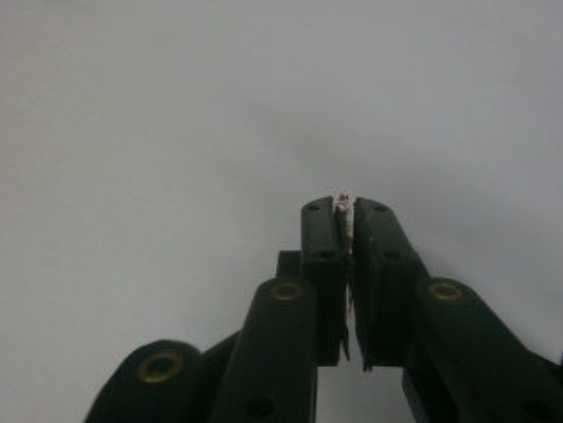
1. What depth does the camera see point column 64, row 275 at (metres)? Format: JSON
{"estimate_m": 0.150}
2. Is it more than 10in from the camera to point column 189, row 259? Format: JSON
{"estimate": false}
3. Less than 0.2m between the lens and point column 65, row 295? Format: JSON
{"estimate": true}
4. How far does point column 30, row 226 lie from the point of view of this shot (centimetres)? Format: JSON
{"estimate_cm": 16.0}
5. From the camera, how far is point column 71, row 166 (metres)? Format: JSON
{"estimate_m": 0.171}
